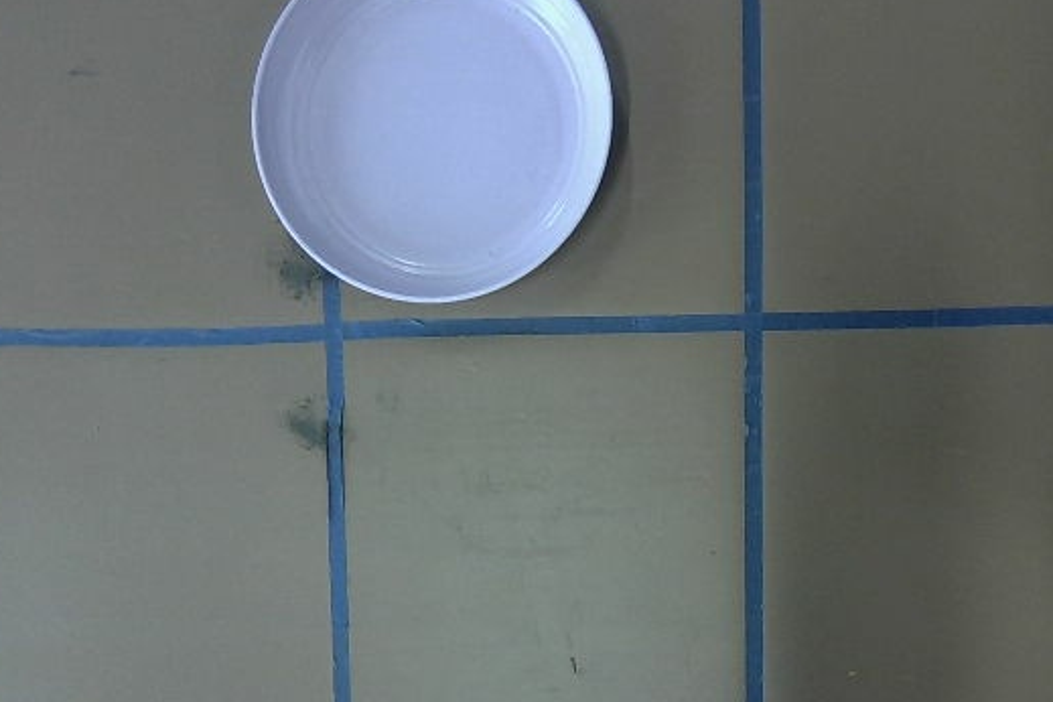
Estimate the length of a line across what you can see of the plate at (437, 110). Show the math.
True size ≈ 19.7 cm
Edge pixels: (252, 120), (611, 120)
Apparent size = 611 - 252 = 359 px
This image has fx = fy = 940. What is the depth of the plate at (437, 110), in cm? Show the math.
Depth = focal length * true size / apparent size = 940 * 19.7 / 359 = 51.6 cm
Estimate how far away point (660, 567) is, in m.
0.529
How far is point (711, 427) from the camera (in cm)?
52.2
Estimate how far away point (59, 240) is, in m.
0.552
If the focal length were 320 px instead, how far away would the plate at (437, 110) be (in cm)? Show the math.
Depth = focal length * true size / apparent size = 320 * 19.7 / 359 = 17.6 cm
